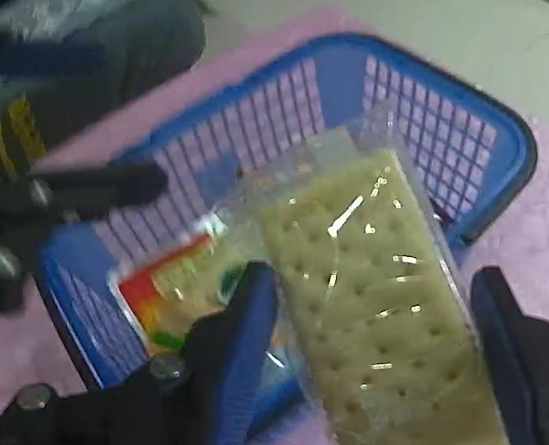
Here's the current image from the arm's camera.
Please compare the spot at pixel [329, 254] and the spot at pixel [365, 40] and say which is nearer to the camera.
the spot at pixel [329, 254]
Tell me the distance from the viewpoint to the spot at pixel [138, 261].
30.5 cm
I'd like to know which is nearer the camera: the spot at pixel [438, 49] or the spot at pixel [103, 19].
the spot at pixel [103, 19]
